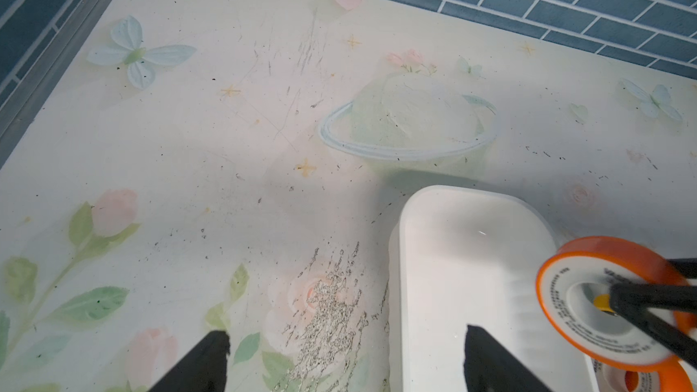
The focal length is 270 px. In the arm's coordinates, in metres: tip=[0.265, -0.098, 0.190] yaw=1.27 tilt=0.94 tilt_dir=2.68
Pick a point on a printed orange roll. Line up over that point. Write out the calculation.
Printed orange roll: pixel (594, 262)
Going straight down, the gripper lands at: (303, 322)
Offset right in the picture ≈ 0.178 m
Offset up in the picture ≈ 0.033 m
Picture right, in the arm's axes = (cos(yaw), sin(yaw)) = (cos(1.27), sin(1.27)) = (0.296, 0.955)
Picture up, in the arm's axes = (-sin(yaw), cos(yaw)) = (-0.955, 0.296)
Move = offset right × picture right + offset up × picture up = 0.178 × (0.296, 0.955) + 0.033 × (-0.955, 0.296) = (0.021, 0.180) m
Goal = tip + move = (0.265, -0.098) + (0.021, 0.180) = (0.286, 0.082) m
Length of the move = √(0.021² + 0.180²) = 0.181 m
Lined up already (within 0.02 m)? 0.181 ≥ 0.02, so no
